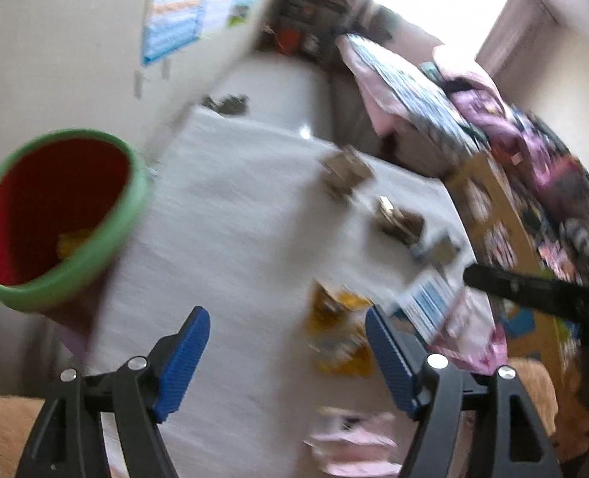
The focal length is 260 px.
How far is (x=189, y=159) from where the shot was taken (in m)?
0.305

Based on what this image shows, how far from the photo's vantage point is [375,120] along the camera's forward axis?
2.436 ft

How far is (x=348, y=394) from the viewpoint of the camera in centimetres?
21.1

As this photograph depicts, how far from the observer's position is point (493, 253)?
533 millimetres

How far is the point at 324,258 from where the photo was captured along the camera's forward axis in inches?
11.47

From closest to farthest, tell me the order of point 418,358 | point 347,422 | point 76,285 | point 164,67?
point 418,358 < point 76,285 < point 347,422 < point 164,67

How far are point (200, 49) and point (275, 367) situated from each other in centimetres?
119.7

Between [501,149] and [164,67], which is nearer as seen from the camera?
[164,67]

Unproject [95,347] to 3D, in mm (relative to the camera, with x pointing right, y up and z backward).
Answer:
(-165, -90, -157)

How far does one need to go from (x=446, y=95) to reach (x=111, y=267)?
77.09 inches

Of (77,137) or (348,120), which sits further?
(348,120)

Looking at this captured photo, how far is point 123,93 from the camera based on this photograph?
501 mm

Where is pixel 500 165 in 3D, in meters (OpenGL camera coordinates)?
(0.890, 0.321, -0.839)

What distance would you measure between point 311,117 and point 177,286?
1.420m

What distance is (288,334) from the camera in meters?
0.229

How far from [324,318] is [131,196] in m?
0.210

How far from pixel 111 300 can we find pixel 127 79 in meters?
0.623

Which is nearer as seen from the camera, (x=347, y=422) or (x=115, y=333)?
(x=115, y=333)

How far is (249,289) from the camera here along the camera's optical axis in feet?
0.790

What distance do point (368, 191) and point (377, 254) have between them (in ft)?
0.389

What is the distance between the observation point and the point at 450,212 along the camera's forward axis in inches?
18.29

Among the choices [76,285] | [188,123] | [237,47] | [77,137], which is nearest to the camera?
[76,285]

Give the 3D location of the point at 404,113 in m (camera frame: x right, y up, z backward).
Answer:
(0.309, 0.353, -0.630)
